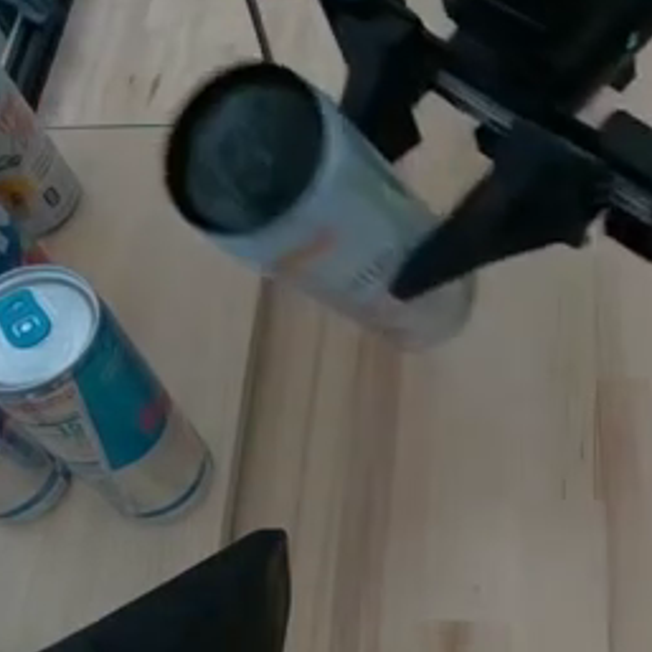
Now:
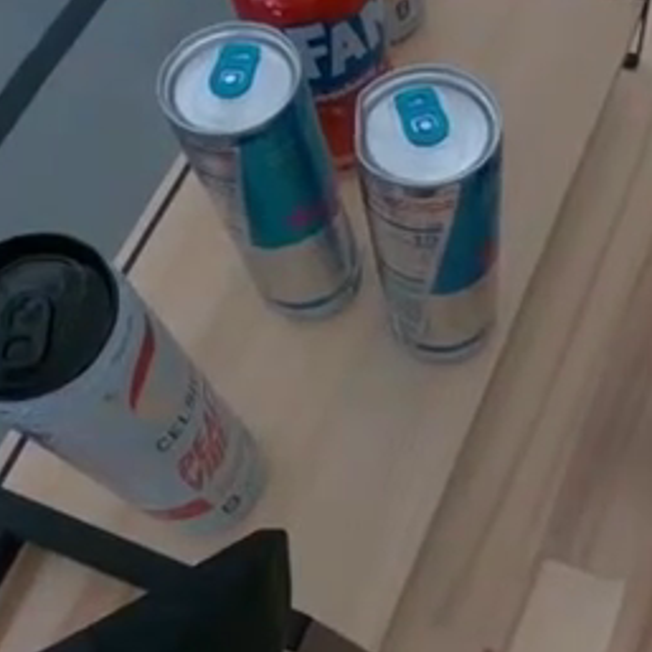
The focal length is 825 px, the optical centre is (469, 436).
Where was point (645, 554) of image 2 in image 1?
[429, 631]
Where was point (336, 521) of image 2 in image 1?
out of view
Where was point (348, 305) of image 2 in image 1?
[65, 495]
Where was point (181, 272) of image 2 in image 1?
out of view
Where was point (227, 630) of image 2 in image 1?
on the gripper
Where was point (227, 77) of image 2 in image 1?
out of view
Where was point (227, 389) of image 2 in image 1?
out of view
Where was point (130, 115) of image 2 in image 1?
out of view
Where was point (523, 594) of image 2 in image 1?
out of view
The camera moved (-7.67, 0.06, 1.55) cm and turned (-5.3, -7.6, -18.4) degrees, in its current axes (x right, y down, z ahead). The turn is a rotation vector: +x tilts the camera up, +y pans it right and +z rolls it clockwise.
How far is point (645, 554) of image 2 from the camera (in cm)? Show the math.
Same point in image 1: (429, 631)
Lens distortion: small
With the camera's turn undone = (429, 631) rotated by (5.3, 7.6, 18.4) degrees = (490, 548)
Disparity in x = 490 − 645 = -155 px
Pixels from centre = 490 − 469 = 21 px
Depth = (focal length × move right − pixels from centre × move ahead) ÷ disparity = (825 × (-7.67) − 21 × 1.55) ÷ (-155) = (-6327.75 − 32.55) ÷ (-155) = -6360.3 ÷ (-155) = 41.0 cm
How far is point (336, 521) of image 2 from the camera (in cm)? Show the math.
Same point in image 1: out of view, so can't triangulate
Depth by eye ≈ 36.9 cm
